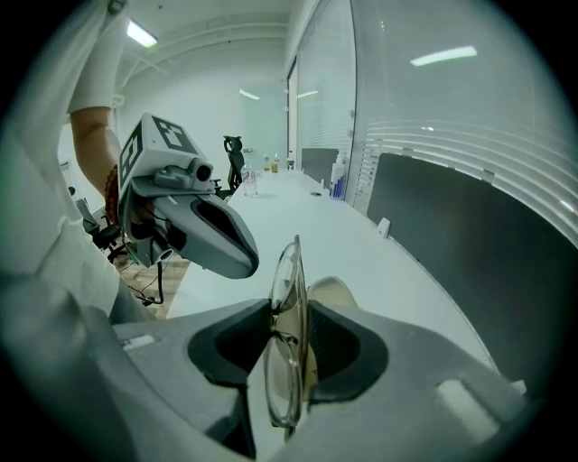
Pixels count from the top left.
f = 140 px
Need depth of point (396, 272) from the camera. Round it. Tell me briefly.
29 cm.

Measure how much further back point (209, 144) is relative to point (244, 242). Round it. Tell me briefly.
Looks like 189 cm.

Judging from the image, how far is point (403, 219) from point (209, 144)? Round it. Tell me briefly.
The distance is about 293 cm.

